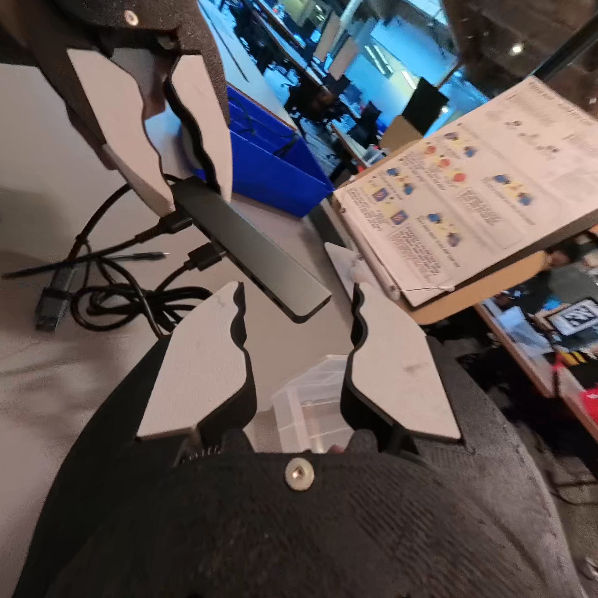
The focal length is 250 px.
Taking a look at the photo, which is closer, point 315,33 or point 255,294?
point 255,294

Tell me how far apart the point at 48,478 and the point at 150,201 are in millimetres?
186

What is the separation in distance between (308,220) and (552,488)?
3.552 m

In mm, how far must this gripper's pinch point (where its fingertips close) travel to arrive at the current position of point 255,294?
232

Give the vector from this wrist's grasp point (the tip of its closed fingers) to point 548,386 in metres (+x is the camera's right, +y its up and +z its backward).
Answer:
(1.263, -0.453, -1.124)

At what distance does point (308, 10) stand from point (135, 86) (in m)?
6.530

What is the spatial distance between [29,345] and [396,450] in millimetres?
257

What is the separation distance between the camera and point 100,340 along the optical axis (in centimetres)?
21.6

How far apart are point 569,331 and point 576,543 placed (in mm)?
1801

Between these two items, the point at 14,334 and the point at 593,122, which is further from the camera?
the point at 593,122

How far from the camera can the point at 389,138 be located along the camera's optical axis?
6.270 ft

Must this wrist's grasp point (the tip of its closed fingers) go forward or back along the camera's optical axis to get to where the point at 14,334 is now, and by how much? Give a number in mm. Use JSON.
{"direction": "forward", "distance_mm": 40}

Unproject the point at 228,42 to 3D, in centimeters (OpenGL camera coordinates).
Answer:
(-29.6, 107.9, -105.7)

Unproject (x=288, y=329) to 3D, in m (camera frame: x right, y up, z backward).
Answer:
(-0.015, -0.045, -0.368)

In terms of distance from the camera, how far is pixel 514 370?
1.394 metres

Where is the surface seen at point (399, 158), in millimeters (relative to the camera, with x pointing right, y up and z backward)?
(204, 283, -507)

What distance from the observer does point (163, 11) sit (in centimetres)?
14.0

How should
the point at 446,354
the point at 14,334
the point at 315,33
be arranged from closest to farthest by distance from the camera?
1. the point at 446,354
2. the point at 14,334
3. the point at 315,33

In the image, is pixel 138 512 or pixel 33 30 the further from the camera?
pixel 33 30

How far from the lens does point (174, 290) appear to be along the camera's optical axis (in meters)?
0.142

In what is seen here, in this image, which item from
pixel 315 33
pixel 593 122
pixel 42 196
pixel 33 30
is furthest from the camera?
pixel 315 33

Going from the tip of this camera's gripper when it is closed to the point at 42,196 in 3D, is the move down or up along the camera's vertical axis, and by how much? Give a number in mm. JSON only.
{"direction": "up", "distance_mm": 97}

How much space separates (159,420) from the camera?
63 millimetres

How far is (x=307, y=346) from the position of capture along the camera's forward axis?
37.4cm

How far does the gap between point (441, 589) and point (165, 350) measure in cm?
8.5

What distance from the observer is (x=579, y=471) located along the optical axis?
2.950m

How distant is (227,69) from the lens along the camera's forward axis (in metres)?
0.791
